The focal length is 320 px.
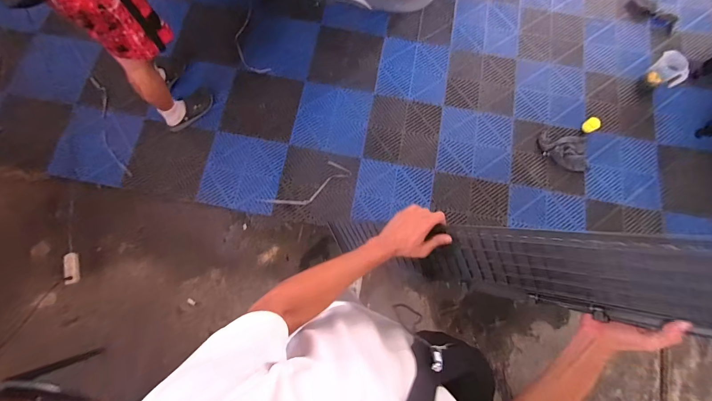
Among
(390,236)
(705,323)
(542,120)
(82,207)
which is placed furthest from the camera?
(542,120)

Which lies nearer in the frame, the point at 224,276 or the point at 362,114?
the point at 224,276

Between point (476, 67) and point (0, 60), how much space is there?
2.643m

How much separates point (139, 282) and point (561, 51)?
262.9 centimetres

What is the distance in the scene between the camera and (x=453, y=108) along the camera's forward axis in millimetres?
1794

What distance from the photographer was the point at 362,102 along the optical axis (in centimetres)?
176.5

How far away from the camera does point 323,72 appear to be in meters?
1.777

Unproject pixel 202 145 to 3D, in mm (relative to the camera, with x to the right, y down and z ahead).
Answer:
(-811, -292, 1687)

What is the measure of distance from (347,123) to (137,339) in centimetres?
141.2

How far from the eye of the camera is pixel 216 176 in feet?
5.311

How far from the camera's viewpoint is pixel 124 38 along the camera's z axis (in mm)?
1088

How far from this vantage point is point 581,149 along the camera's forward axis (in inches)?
66.82

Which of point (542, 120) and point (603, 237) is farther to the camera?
point (542, 120)

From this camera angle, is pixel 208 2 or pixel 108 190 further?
pixel 208 2

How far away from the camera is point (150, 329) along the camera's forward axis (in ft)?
4.588

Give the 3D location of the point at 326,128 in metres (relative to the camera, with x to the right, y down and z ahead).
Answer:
(-0.160, -0.388, 1.728)

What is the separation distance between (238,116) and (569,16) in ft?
6.806

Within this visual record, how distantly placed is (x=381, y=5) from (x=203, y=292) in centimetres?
147.1

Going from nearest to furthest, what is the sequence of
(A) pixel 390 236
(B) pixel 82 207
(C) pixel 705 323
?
(C) pixel 705 323 < (A) pixel 390 236 < (B) pixel 82 207

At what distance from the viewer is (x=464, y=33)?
1888 mm

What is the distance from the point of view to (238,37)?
5.980 feet

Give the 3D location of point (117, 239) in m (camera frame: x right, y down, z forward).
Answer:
(-1.167, 0.188, 1.566)

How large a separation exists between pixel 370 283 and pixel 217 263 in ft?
2.490
